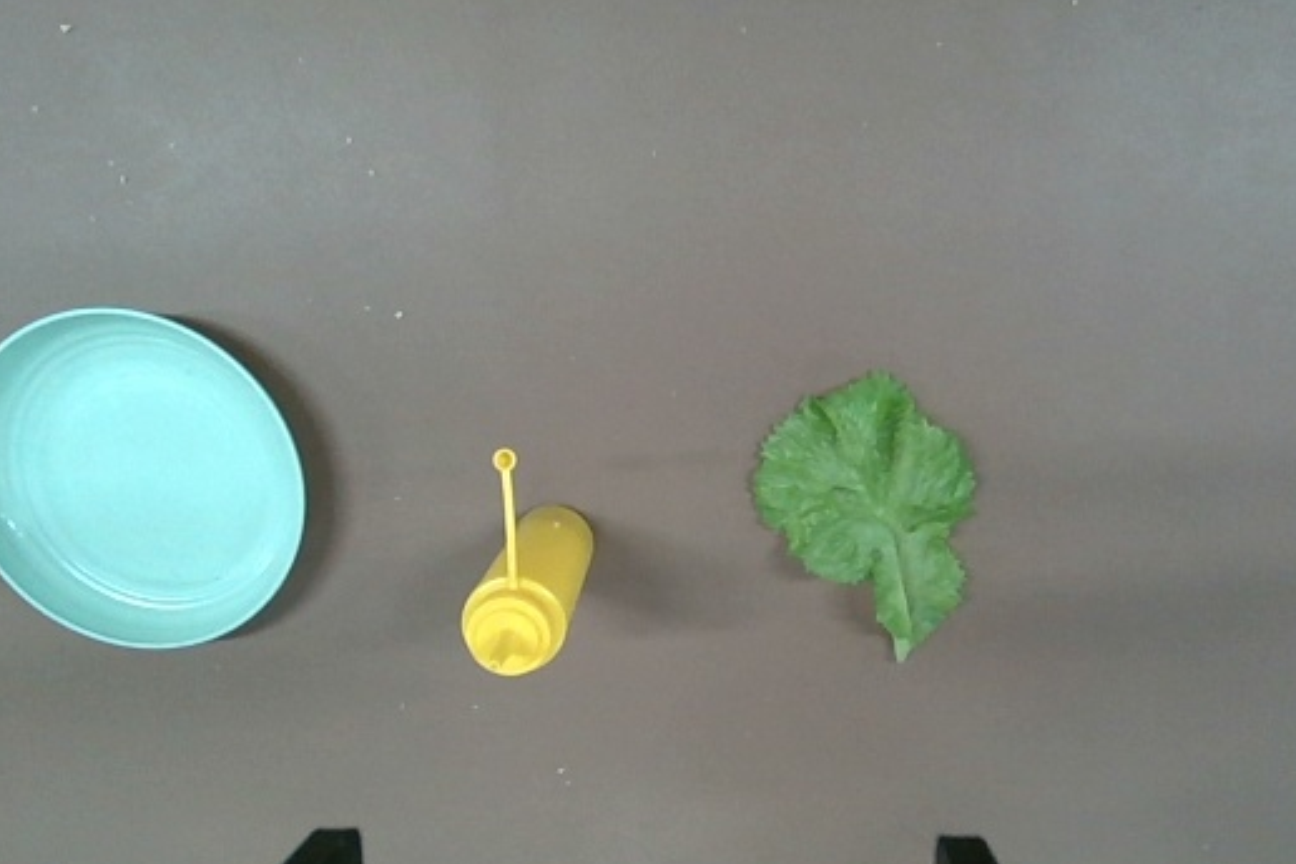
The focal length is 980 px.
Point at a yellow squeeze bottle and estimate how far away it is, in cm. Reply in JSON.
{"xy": [528, 594], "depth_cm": 43.9}
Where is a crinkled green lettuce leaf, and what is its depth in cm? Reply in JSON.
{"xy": [867, 498], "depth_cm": 55.9}
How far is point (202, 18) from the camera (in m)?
0.51
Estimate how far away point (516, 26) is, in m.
0.51
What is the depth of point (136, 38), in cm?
51.3
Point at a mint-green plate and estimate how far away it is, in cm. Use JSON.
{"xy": [129, 475], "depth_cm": 56.7}
